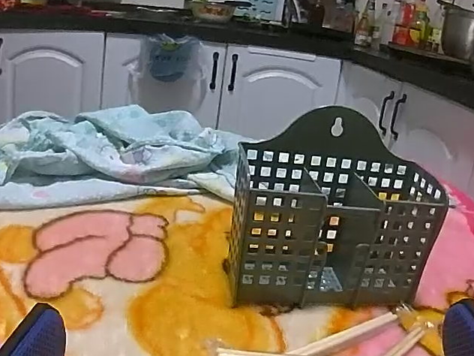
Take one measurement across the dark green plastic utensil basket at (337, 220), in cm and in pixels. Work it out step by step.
Physical size ≈ 17.7 cm
Edges: (337, 304), (339, 107)
Size in pixels = √((339 − 337)² + (304 − 107)²) = 197 px
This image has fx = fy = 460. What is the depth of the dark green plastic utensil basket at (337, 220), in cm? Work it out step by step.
Distance from the camera = focal length × physical size / size in pixels = 460 × 17.7 / 197 = 41.3 cm
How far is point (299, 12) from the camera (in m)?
1.952
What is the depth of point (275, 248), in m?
0.370
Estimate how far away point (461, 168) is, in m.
0.910
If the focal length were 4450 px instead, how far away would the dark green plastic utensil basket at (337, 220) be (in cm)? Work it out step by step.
Distance from the camera = focal length × physical size / size in pixels = 4450 × 17.7 / 197 = 399.8 cm
